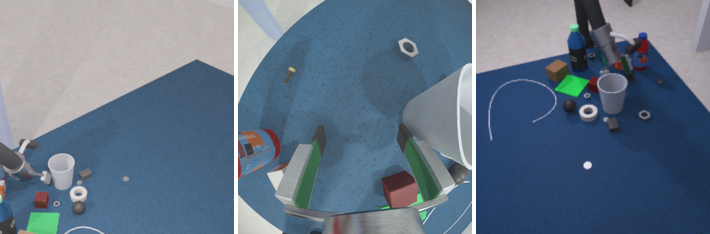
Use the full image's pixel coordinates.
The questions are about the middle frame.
How far in front of the end effector tip, along its axis, is the bolt at (x=290, y=74), in mm? Number only.

36

How far in front of the end effector tip, along its axis, is the nut at (x=408, y=47), in mm? Number only.

69

Lateral offset, tool tip to the nut at (x=408, y=47), in mm? Number only. Use signs: + is right.

80

In this wrist-cam shot, should you move up or down to point straight at the bolt at (x=290, y=74)?

up

Relative to the gripper, how far over to the left or right is the bolt at (x=290, y=74), in mm? Number only. Count right as positive.

-101

